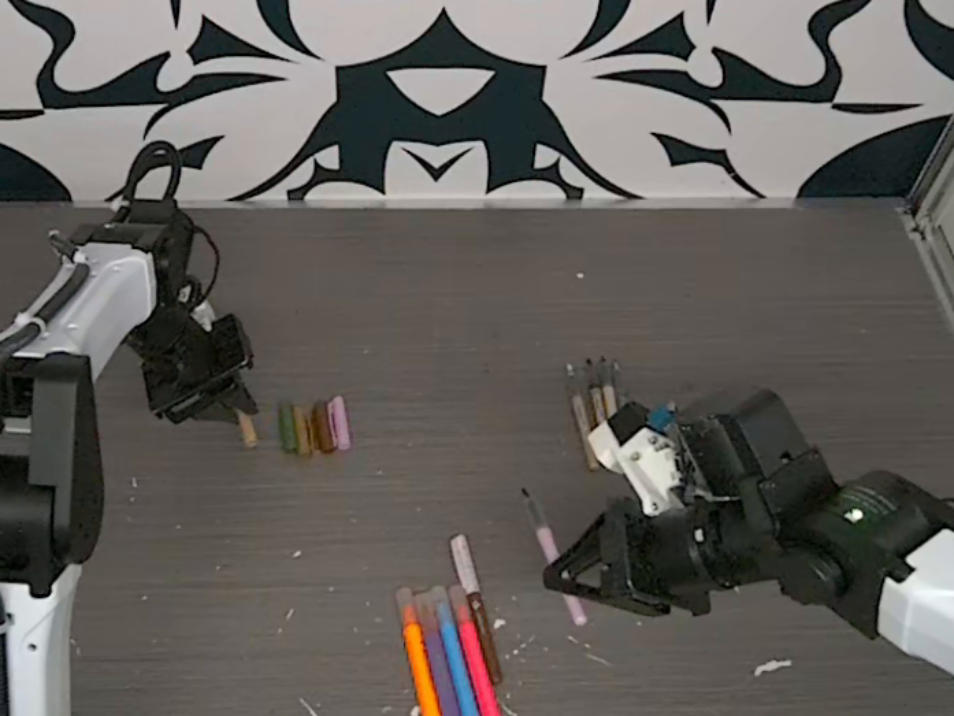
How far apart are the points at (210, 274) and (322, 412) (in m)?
0.200
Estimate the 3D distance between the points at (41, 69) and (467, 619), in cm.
73.1
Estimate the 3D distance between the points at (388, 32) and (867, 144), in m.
0.583
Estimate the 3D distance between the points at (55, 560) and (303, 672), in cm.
34.8
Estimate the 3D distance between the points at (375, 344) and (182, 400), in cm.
25.3
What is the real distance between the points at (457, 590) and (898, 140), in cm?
75.3
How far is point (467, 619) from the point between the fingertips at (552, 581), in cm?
15.2
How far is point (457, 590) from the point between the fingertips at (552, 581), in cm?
16.4
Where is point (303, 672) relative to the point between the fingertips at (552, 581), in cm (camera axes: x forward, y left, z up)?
11.8, 19.7, -11.0
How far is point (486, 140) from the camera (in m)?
1.218
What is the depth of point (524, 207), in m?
1.269
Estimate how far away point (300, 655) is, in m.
0.894
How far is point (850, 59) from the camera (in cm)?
112.7
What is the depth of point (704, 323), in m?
1.159
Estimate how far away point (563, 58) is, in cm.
112.8
